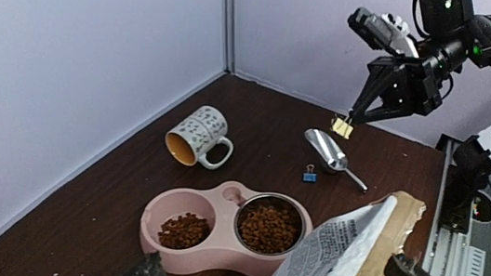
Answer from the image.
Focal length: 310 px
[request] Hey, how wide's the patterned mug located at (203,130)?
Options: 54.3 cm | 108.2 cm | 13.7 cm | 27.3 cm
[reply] 13.7 cm
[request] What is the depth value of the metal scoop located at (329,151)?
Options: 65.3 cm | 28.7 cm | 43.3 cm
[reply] 65.3 cm
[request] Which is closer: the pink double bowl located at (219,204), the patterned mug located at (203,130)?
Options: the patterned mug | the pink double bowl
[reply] the pink double bowl
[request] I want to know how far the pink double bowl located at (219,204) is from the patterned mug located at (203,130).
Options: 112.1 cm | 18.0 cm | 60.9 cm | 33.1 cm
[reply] 18.0 cm
